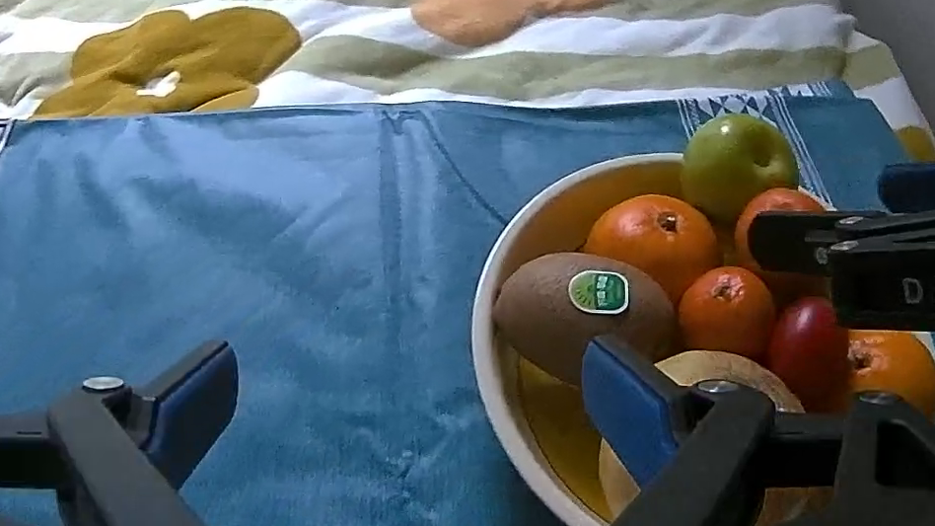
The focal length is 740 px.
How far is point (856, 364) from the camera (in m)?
0.23
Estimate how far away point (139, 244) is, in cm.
33.2
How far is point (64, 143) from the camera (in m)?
0.38
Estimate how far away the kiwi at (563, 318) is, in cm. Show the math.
Actual span ≈ 5.8 cm
Opposite edges: (505, 337), (661, 287)
Apparent span = √((661 - 505)² + (337 - 287)²) = 164 px
Depth = focal length · actual span / apparent span = 740 · 5.8 / 164 = 26.2 cm
